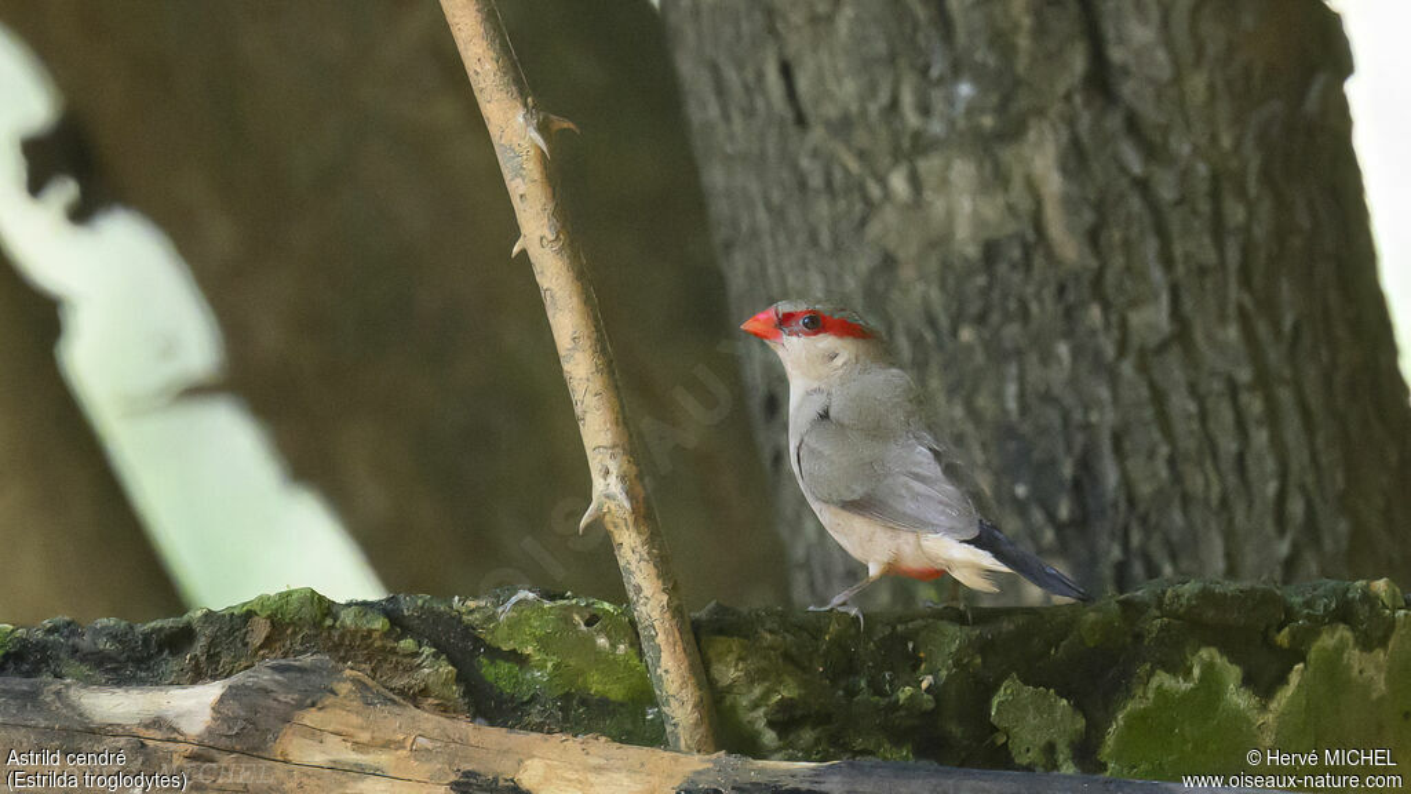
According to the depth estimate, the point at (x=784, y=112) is 601 millimetres from the camera.
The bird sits 433 millimetres from the camera.
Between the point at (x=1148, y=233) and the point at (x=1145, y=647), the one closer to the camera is the point at (x=1145, y=647).
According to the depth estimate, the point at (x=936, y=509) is 418 millimetres from the camera.
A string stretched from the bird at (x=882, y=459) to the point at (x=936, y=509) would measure 20 millimetres.
